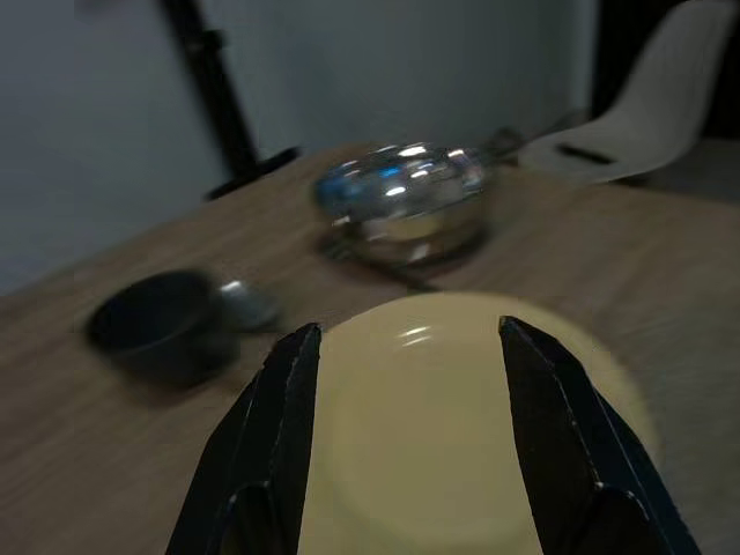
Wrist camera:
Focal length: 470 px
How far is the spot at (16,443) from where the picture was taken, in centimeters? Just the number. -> 34.2
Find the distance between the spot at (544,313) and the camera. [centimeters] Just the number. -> 32.5
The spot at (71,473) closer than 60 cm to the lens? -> yep
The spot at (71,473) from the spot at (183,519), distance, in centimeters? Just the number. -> 32.1
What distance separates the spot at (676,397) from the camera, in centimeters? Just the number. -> 26.9
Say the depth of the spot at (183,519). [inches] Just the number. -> 2.4
